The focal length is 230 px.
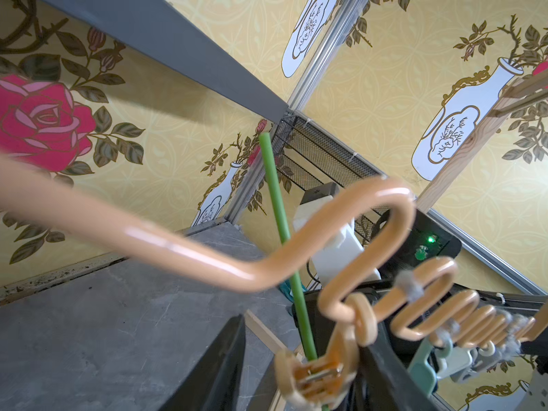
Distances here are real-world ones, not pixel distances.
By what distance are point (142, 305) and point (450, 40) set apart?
0.91m

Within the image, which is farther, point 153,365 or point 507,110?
point 153,365

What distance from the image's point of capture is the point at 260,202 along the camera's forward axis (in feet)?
2.71

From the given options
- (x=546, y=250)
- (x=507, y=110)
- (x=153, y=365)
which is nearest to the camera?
(x=507, y=110)

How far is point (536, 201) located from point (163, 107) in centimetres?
87.2

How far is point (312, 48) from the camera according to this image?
0.63 m

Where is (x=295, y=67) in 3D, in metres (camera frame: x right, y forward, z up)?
(0.062, 0.622, 0.359)

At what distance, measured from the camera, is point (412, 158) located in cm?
62.3

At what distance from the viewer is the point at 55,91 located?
0.28m

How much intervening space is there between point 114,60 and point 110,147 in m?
0.12

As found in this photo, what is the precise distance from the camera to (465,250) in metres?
0.59

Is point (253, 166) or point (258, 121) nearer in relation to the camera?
point (258, 121)

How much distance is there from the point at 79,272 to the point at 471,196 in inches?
35.02

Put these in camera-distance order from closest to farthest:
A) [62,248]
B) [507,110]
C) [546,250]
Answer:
[507,110], [62,248], [546,250]

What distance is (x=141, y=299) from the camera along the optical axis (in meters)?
0.44

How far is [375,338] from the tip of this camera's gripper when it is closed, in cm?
3.5

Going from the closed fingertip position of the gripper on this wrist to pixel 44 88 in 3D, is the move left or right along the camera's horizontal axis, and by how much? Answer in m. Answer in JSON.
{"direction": "left", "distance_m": 0.254}

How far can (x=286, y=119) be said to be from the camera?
68.4 centimetres

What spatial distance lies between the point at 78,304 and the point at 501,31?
103.3 cm

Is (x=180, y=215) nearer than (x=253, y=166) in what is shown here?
Yes

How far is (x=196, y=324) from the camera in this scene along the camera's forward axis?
0.45 metres

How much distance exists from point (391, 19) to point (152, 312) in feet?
2.86

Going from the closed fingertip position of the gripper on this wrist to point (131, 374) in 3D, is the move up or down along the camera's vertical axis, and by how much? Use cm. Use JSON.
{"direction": "down", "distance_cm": 17.3}

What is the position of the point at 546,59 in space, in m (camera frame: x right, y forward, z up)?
(0.659, 0.483, 0.331)

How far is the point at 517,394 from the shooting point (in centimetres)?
59.4

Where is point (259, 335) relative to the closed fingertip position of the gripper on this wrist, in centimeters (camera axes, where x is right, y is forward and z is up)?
(-3.8, 40.2, -21.0)

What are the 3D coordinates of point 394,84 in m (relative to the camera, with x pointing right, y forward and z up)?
(0.347, 0.617, 0.324)
